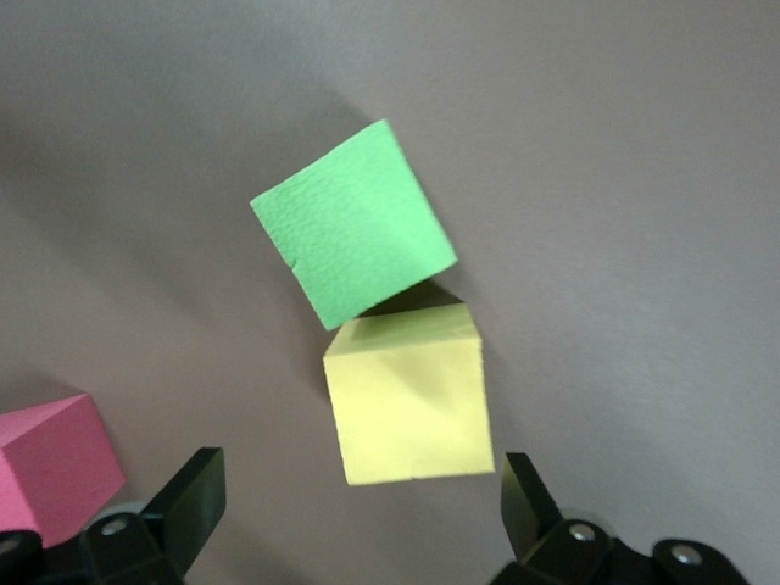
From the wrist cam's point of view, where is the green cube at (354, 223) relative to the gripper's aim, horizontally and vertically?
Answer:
Left 0.2 in, up 3.5 in.
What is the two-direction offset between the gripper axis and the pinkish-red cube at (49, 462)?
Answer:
Left 6.4 in, down 1.0 in.
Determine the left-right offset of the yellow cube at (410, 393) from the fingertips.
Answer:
Right 0.7 in.
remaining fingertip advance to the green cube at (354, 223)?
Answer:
0.9 in.
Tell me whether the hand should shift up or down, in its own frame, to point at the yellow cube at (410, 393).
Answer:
Up.
